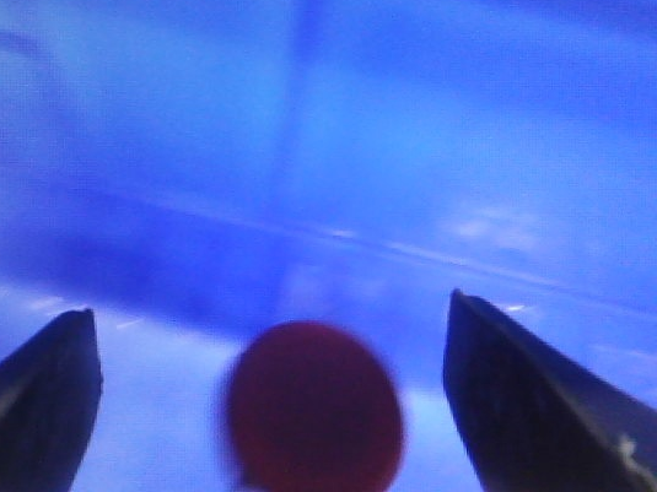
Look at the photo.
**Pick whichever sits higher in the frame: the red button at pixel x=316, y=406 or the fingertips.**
the fingertips

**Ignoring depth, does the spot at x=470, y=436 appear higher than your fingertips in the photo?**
no

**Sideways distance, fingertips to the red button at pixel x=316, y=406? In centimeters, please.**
right by 0.8 centimeters

